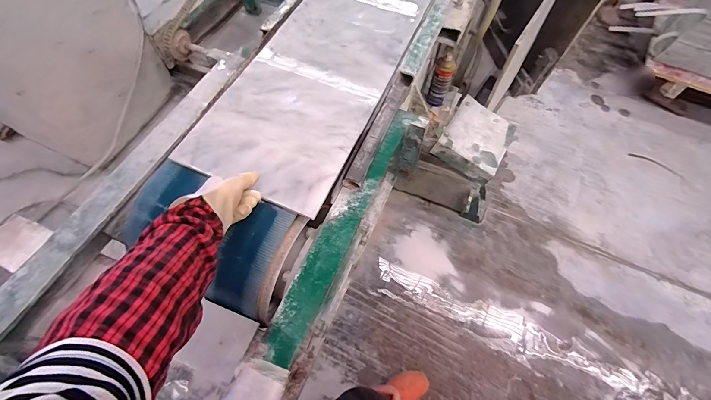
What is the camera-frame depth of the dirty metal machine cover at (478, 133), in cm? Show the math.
Opposite edges: (494, 112), (457, 170)
Physical size across the view ≈ 24.1 cm
Apparent size = √((494 - 457)² + (170 - 112)²) = 69 px
Focal length ≈ 330 px
Depth = focal length × physical size / apparent size = 330 × 24.1 / 69 = 115.3 cm
